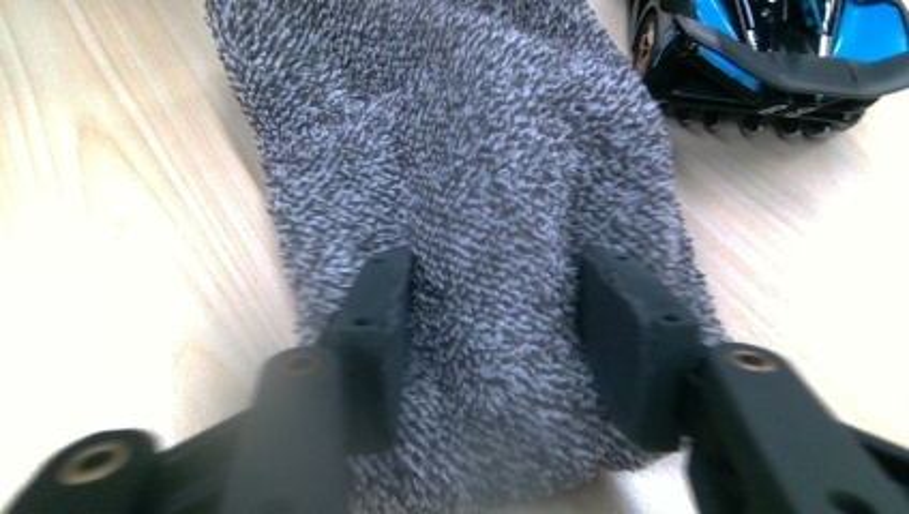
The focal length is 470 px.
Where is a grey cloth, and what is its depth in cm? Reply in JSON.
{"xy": [455, 118], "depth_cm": 11.3}
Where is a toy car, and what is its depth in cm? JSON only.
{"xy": [781, 63], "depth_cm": 10.9}
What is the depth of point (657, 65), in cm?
11.1
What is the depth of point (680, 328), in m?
0.07
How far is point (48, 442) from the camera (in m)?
0.11
